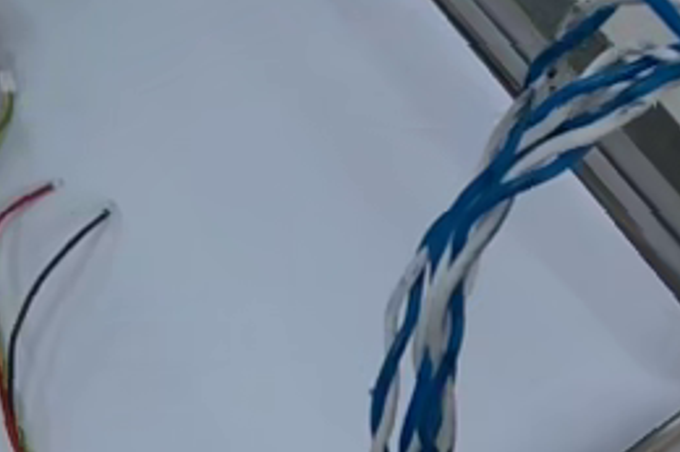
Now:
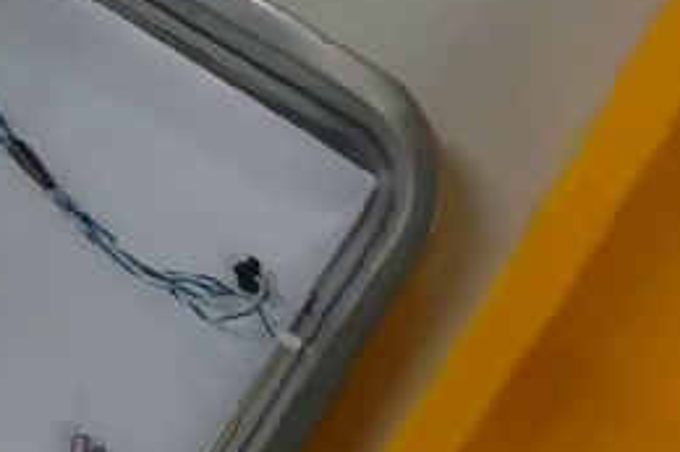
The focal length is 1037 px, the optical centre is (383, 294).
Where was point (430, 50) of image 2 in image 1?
out of view
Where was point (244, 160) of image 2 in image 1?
[593, 298]
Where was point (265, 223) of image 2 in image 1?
[593, 370]
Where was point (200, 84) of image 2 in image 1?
[573, 202]
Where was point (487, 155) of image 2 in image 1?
out of view
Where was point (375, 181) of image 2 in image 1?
out of view
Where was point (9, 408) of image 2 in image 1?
out of view
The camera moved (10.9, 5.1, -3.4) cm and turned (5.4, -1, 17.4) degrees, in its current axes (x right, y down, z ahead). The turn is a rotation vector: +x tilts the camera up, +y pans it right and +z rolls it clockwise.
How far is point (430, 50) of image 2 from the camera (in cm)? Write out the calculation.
Same point in image 1: out of view, so can't triangulate
Estimated depth ~ 32.0 cm
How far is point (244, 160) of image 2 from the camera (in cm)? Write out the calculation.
Same point in image 1: (593, 298)
Lens distortion: small
With the camera's turn undone = (593, 298) rotated by (-5.4, 1, -17.4) degrees = (618, 328)
Shift in x = 618 - 244 = 374 px
Pixels from centre = 618 - 383 = 235 px
Depth = (focal length * move right - pixels from centre * move ahead) / shift = (1037 * 10.9 - 235 * (-3.4)) / 374 = (11303.3 - (-799)) / 374 = 12102.3 / 374 = 32.4 cm
